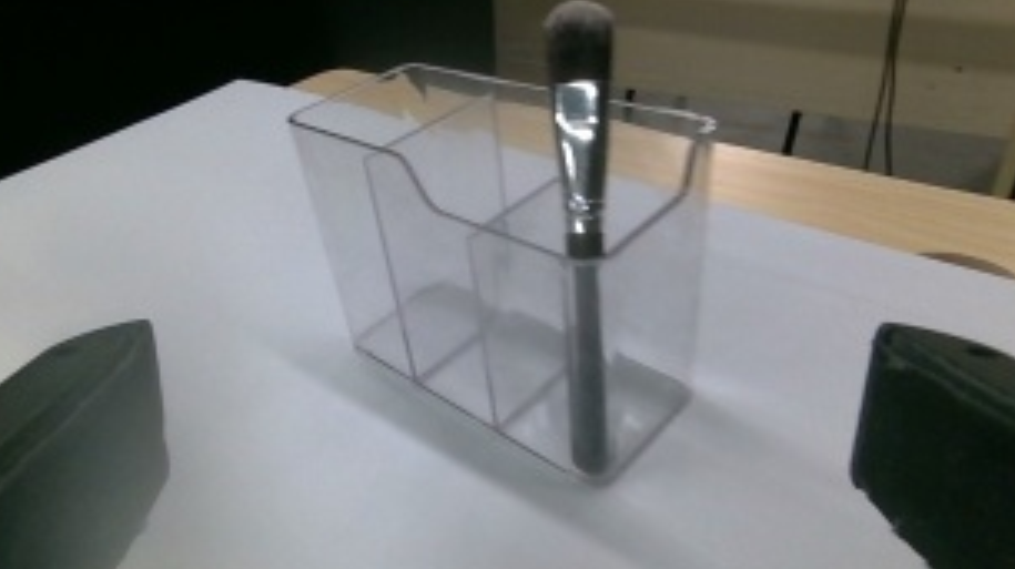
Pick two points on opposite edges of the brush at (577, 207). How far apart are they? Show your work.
Real span ≈ 14.0 cm
Endpoints: (577, 1), (577, 467)
Span in pixels = 467 − 1 = 466 px
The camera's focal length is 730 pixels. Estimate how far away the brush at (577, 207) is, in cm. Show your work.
Depth = focal length × real span ÷ span in pixels = 730 × 14.0 ÷ 466 = 21.9 cm
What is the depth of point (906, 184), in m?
0.378
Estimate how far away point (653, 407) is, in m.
0.229
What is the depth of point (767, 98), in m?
1.391
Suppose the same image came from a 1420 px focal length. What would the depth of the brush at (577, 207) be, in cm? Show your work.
Depth = focal length × real span ÷ span in pixels = 1420 × 14.0 ÷ 466 = 42.7 cm
